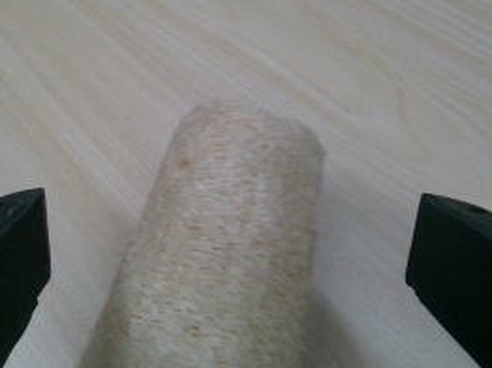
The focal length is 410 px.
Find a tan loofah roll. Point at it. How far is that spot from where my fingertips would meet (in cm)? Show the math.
Where the fingertips would meet: at (219, 200), depth ≈ 11.2 cm
Tan loofah roll: at (199, 331), depth ≈ 8.2 cm
Forward = object depth − fingertip depth = 8.2 − 11.2 = -3.0 cm
Right of the fingertips ≈ -0.6 cm
Down from the fingertips ≈ 2.5 cm
Total distance = √(forward² + right² + down²) = √((-3.0)² + (-0.6)² + 2.5²) = 4.0 cm
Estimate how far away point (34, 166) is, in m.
0.161
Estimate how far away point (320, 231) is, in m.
0.139
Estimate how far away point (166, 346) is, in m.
0.081
